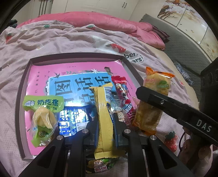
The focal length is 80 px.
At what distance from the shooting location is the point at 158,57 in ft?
1.468

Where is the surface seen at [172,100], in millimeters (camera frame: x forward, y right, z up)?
(72, 72, -8)

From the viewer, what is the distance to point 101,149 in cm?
8.0

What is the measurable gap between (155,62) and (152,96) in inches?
16.40

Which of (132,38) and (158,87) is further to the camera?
(132,38)

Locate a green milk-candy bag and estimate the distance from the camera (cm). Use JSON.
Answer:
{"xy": [42, 109], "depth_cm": 8.1}

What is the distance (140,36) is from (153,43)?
240 millimetres

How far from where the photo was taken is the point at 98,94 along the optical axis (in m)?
0.112

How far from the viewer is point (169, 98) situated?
0.078 metres

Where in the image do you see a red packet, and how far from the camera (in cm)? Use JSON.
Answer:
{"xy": [123, 93], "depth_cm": 16.5}

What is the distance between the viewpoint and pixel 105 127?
3.59 inches

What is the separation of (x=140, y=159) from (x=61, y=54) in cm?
25.2

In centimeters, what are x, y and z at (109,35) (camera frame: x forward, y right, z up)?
(36.6, 1.3, 30.2)

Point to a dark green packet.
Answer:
(100,166)

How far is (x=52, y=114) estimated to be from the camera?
93 mm

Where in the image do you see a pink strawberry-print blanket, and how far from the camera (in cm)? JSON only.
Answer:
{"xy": [61, 40], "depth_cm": 24.0}

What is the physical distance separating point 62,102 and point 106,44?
289 millimetres

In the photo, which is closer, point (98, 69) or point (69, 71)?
point (69, 71)

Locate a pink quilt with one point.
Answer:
[95, 17]

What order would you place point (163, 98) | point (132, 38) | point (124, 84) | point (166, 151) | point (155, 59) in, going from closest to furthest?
point (166, 151) < point (163, 98) < point (124, 84) < point (155, 59) < point (132, 38)

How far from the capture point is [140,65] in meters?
0.291

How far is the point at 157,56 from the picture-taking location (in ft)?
1.448

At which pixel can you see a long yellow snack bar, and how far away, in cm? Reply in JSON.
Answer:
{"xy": [104, 116], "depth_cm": 9.7}
